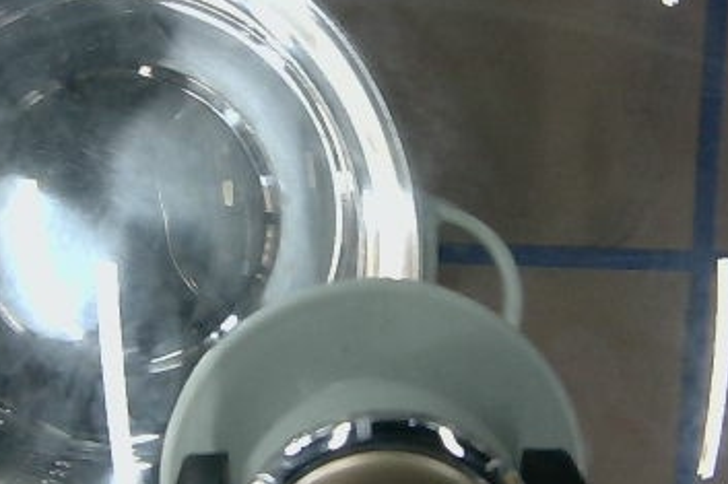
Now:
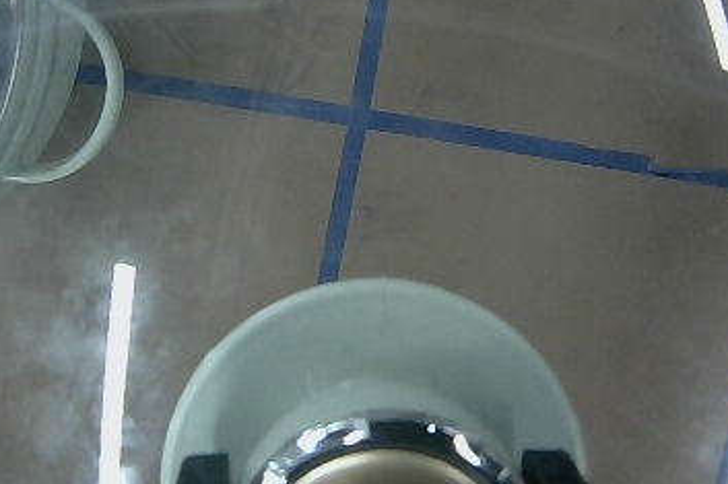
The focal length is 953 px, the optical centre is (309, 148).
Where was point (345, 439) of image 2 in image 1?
moved
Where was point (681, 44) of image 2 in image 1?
out of view
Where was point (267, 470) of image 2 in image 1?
moved
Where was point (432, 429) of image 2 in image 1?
moved
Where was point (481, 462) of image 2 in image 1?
moved
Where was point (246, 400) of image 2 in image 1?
moved
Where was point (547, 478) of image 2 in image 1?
on the gripper
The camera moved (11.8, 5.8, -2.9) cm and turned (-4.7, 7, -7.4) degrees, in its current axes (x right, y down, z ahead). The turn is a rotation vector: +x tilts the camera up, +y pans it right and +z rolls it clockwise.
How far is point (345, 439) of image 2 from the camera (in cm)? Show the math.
In image 1: it moved, so can't triangulate
Estimated depth ≈ 13.2 cm
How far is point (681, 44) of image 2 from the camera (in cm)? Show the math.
In image 1: out of view, so can't triangulate
Estimated depth ≈ 38.2 cm
